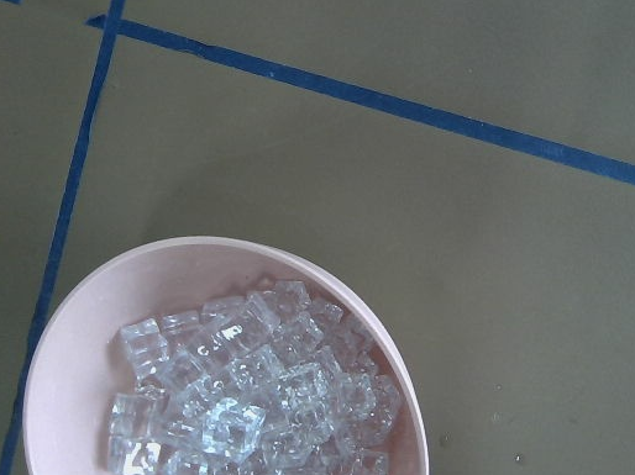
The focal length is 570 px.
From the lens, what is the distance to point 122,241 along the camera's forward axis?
38.0 cm

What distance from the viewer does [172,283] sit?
323mm

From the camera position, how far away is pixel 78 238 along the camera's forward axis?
0.388 m

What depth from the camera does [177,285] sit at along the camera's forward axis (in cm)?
32.8

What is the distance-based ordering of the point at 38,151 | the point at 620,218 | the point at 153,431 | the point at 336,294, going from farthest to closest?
the point at 38,151
the point at 153,431
the point at 620,218
the point at 336,294

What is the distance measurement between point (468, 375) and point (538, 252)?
8.1 centimetres

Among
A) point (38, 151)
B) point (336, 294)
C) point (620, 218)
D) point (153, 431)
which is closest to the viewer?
point (336, 294)

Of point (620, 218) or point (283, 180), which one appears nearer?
point (620, 218)

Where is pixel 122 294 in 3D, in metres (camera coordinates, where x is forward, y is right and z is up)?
(0.307, -0.102, -0.030)

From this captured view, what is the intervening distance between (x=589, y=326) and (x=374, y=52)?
19.5 centimetres

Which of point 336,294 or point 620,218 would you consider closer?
point 336,294

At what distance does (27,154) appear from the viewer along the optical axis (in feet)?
1.286

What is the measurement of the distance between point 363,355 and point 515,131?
0.149 m

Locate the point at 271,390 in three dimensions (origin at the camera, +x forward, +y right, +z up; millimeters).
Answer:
(307, -24, -81)

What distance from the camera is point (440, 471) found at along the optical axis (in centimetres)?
33.9

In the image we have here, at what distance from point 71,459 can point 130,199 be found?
15.5 centimetres

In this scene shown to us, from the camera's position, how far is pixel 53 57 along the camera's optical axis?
1.243ft

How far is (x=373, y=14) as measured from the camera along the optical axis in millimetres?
321

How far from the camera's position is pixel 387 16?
1.047 feet

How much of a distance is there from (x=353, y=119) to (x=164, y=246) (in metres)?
0.133

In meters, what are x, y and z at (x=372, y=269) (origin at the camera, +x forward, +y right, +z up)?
(0.337, 0.033, -0.019)

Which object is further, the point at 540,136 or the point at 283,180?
the point at 283,180

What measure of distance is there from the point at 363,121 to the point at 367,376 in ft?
0.471
